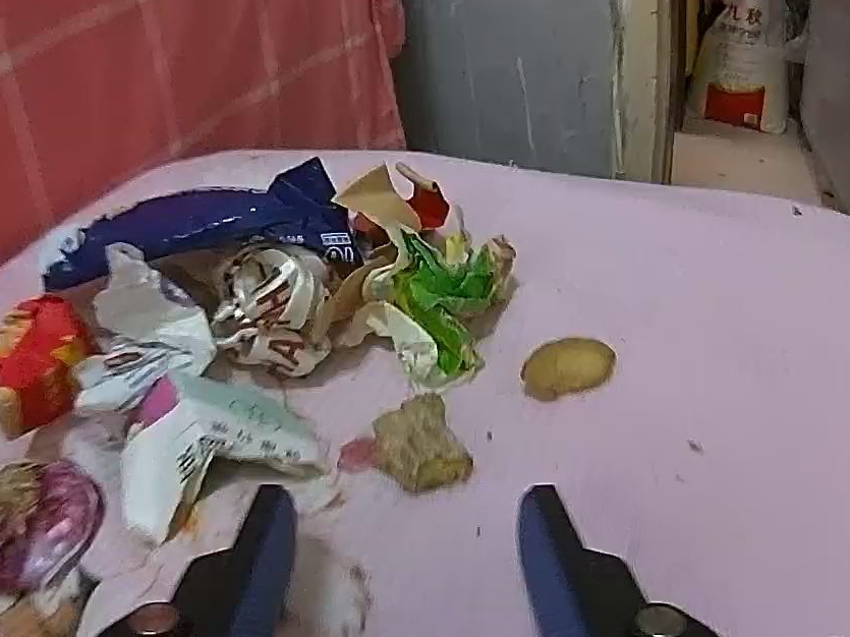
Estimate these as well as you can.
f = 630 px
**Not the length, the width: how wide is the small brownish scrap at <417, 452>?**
1.9 centimeters, roughly.

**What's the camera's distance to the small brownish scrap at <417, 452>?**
Its depth is about 15.2 centimeters.

